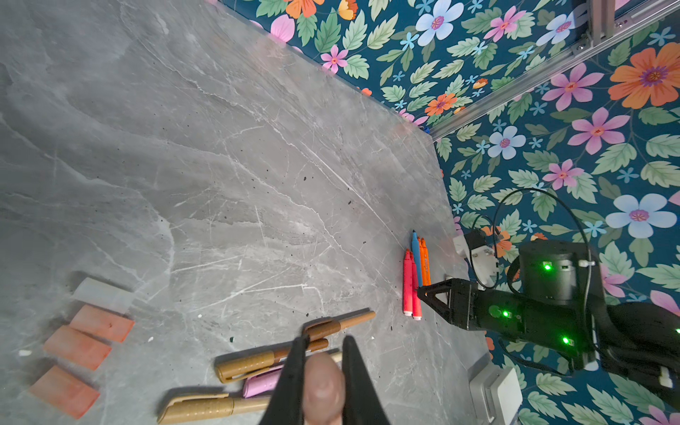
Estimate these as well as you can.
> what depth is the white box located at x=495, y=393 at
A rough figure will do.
Approximately 48 centimeters.
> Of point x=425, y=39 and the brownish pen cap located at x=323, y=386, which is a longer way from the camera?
The more distant is point x=425, y=39.
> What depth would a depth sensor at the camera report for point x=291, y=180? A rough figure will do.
Approximately 35 centimeters.
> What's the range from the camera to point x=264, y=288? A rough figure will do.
Somewhere near 28 centimeters.
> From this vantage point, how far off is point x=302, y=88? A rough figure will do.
Roughly 42 centimeters.
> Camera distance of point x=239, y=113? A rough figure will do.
That's 32 centimeters.
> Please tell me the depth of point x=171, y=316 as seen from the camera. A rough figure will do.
Roughly 22 centimeters.
